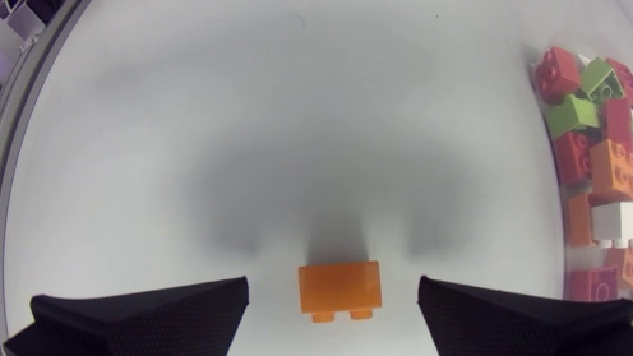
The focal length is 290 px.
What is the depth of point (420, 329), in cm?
13.6
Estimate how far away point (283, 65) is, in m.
0.17
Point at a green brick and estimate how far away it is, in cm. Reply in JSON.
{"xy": [573, 115], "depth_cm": 12.6}
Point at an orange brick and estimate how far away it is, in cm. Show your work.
Location: (338, 286)
Edge pixels: (300, 295), (380, 289)
Span in pixels = sqrt((380 - 300)**2 + (295 - 289)**2) = 80 px
True span ~ 3.1 cm
Depth = focal length * true span / span in pixels = 290 * 3.1 / 80 = 11.2 cm
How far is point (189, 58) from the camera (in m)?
0.17
